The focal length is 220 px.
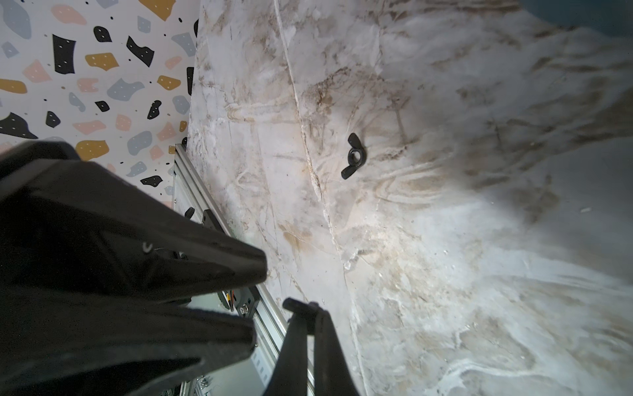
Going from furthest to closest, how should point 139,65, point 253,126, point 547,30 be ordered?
point 139,65 > point 253,126 > point 547,30

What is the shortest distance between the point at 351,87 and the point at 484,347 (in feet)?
0.630

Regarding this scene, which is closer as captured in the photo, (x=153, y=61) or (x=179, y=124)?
(x=153, y=61)

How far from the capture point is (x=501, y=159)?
12.3 centimetres

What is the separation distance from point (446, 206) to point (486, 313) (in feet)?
0.209

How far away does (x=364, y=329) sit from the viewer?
20.0 cm

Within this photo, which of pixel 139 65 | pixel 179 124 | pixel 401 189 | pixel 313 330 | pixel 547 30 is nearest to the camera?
pixel 313 330

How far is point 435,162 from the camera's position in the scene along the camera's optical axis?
0.146m

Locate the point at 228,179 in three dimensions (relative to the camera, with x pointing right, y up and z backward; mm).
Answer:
(-133, 26, -357)

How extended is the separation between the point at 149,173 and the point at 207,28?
1.150 ft

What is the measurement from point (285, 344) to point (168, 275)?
63 millimetres

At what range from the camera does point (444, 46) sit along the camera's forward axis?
0.136m

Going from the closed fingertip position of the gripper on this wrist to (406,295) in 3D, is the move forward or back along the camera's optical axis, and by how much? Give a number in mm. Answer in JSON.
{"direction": "forward", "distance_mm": 74}

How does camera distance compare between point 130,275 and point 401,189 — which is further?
point 401,189

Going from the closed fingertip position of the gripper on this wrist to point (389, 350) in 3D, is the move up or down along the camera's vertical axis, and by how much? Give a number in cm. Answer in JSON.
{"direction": "down", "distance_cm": 6.8}

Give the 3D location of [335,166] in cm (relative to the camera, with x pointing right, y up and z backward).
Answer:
(2.2, 2.5, -20.4)

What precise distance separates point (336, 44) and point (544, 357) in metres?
0.239

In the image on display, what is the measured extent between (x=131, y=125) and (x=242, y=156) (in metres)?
0.320

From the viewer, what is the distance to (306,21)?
210mm

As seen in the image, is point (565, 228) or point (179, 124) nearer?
point (565, 228)

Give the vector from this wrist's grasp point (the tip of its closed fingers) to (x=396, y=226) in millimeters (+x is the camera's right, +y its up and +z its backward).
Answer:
(64, 30, -74)

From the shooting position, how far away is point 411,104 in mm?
153

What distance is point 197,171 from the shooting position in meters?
0.454

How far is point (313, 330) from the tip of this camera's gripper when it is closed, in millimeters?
10

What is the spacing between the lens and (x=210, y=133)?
0.388 metres

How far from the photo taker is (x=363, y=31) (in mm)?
172

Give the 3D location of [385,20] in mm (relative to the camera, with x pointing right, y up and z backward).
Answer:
(53, 118, -159)
